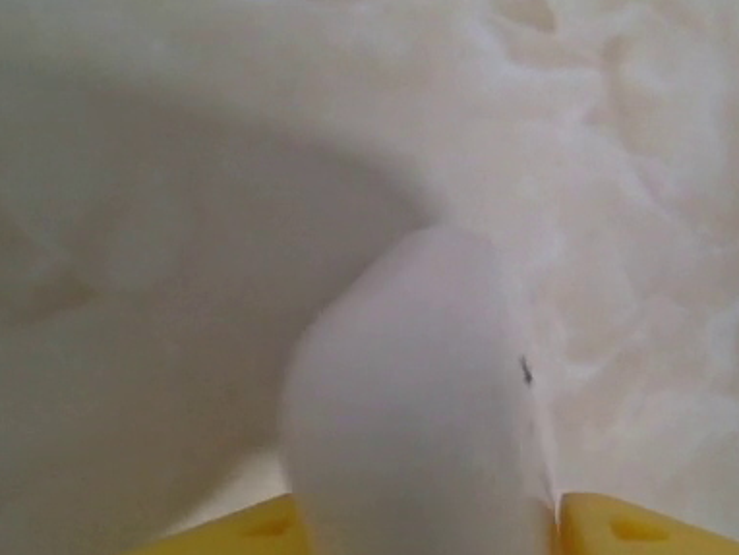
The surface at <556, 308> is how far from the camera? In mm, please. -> Depth: 134 mm.
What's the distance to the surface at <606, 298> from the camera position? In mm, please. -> Depth: 141 mm.
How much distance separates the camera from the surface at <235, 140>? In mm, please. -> It's about 103 mm away.
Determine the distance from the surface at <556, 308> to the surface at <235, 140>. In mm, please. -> It comes to 65 mm.
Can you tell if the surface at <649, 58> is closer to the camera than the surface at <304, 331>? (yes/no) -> No
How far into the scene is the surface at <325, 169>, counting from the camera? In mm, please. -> Estimated at 110 mm.
